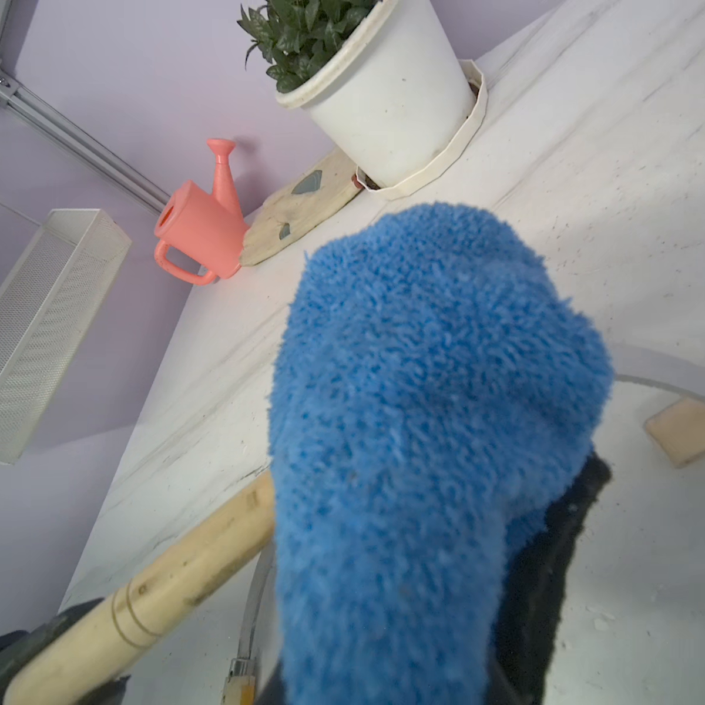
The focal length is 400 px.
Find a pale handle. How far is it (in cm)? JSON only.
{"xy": [107, 640], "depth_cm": 13.5}
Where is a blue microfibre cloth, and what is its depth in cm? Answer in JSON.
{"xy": [444, 373], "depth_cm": 6.1}
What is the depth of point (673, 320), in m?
0.21
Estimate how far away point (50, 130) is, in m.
0.65
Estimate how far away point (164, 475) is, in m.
0.51
